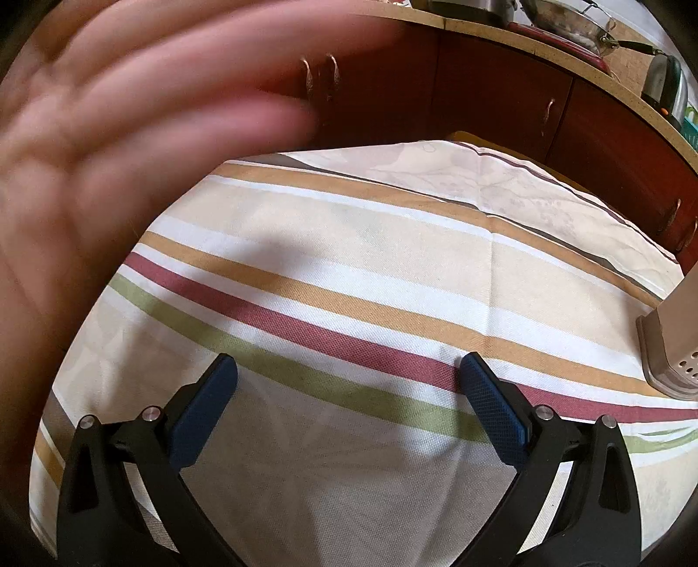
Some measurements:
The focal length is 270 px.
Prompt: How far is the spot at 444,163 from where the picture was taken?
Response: 25.1 cm

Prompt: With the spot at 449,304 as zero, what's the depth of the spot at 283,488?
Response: -5.0 cm

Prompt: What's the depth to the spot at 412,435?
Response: 9.6 cm

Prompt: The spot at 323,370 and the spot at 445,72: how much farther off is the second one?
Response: 41.7 cm

